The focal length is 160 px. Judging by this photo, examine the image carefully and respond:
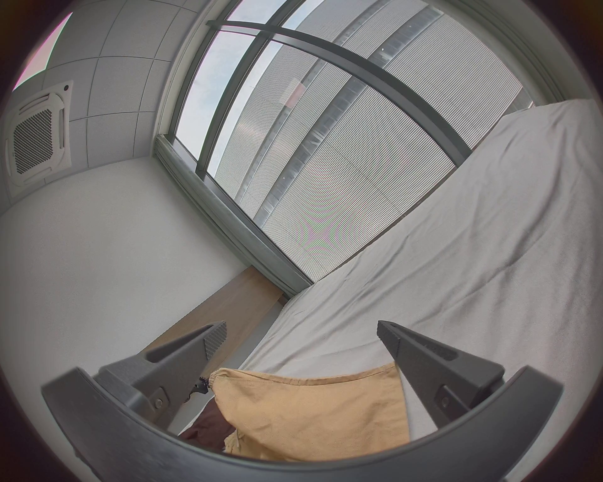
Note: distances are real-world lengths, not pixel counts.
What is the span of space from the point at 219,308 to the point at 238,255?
0.553 meters

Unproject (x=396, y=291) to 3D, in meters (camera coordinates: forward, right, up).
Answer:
(0.394, 0.260, -0.136)

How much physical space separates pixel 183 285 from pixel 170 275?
129 mm

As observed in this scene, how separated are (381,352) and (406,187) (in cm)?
92.7

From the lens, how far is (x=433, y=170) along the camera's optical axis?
742 millimetres

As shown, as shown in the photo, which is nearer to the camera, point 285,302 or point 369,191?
point 369,191

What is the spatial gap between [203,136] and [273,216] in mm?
1230

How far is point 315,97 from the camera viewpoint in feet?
2.800

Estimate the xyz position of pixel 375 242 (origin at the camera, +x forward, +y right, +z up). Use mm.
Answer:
(881, 422, -5)

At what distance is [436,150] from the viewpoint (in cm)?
69.2

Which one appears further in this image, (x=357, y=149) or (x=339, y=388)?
(x=357, y=149)

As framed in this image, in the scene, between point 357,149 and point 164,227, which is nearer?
point 357,149

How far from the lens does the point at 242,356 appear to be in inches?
35.81

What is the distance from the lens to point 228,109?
1128 mm

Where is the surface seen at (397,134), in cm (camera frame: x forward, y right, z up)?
(76.1, 56.2, 62.5)

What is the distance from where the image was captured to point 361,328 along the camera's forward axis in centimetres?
38.7

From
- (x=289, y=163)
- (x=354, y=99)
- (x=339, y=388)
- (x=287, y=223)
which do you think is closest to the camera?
(x=339, y=388)

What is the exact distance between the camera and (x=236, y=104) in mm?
1092

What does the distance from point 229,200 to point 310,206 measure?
32.96 inches

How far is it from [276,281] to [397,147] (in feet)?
4.380

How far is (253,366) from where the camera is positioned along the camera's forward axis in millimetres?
683

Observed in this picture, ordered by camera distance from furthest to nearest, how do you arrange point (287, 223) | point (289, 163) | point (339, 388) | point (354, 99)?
point (287, 223), point (289, 163), point (354, 99), point (339, 388)

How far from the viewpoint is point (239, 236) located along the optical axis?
133.5 cm
